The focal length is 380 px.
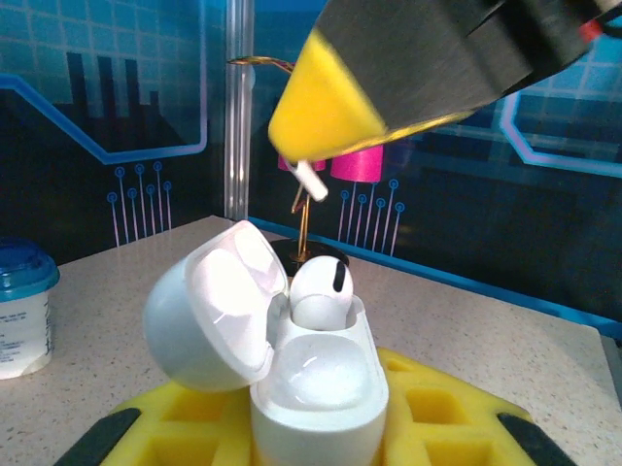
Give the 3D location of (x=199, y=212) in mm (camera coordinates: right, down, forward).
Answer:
(-232, -42, 789)

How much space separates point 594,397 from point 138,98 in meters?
0.727

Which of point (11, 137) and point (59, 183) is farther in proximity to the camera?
point (59, 183)

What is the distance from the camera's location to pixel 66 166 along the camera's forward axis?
0.538m

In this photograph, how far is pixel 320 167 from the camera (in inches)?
25.06

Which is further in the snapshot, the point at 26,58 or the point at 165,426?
the point at 26,58

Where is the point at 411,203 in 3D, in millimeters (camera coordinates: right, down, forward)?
(177, -51, 667)

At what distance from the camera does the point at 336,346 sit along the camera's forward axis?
64 millimetres

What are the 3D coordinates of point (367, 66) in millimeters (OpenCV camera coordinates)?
(15, -45, 102)

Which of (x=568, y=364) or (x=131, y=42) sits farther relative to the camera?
(x=131, y=42)

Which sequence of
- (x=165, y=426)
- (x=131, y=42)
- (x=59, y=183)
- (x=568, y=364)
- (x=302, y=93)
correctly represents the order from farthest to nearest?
1. (x=131, y=42)
2. (x=59, y=183)
3. (x=568, y=364)
4. (x=302, y=93)
5. (x=165, y=426)

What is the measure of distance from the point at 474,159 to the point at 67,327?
605 millimetres

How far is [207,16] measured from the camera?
0.683 metres

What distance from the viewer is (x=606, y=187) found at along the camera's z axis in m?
0.520

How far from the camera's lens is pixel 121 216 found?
0.633 meters

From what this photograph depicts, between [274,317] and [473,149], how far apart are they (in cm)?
60.4

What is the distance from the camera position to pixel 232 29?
723 millimetres

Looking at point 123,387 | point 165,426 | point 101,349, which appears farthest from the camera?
point 101,349

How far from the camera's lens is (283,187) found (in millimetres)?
796

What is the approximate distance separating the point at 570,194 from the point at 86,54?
0.719m

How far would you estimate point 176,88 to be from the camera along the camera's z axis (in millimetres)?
668

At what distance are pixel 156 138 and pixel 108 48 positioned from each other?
15.5cm

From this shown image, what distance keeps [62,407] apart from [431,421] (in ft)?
1.202
